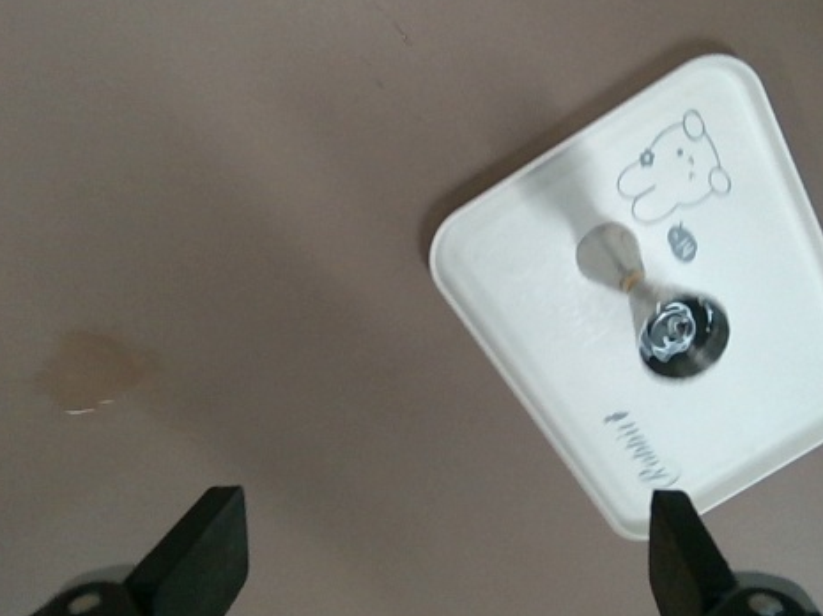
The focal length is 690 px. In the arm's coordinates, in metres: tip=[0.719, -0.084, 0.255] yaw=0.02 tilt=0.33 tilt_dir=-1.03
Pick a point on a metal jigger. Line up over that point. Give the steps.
Metal jigger: pixel (684, 326)
Going straight down, the gripper lands at: (395, 218)
Error right in the picture ≈ 0.130 m
Error up in the picture ≈ -0.031 m
Picture right, in the arm's axes = (cos(yaw), sin(yaw)) = (cos(0.02), sin(0.02)) = (1.000, 0.020)
Picture up, in the arm's axes = (-sin(yaw), cos(yaw)) = (-0.020, 1.000)
Move = error right * picture right + error up * picture up = 0.130 * (1.000, 0.020) + (-0.031) * (-0.020, 1.000) = (0.131, -0.028) m
Goal = tip + move = (0.719, -0.084) + (0.131, -0.028) = (0.850, -0.112) m
Length of the move = sqrt(0.131^2 + (-0.028)^2) = 0.134 m
Lined up already (within 0.02 m)? 0.134 >= 0.02, so no
